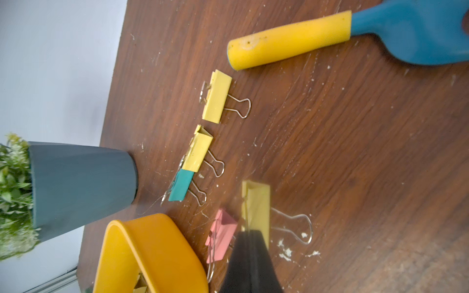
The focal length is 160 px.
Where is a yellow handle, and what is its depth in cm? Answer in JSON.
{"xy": [272, 45], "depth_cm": 13.6}
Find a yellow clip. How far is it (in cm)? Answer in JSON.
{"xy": [202, 137], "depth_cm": 19.7}
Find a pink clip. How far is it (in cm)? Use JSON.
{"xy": [225, 224], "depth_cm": 17.6}
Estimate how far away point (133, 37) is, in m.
0.327
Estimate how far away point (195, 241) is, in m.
0.223
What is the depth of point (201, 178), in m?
0.217
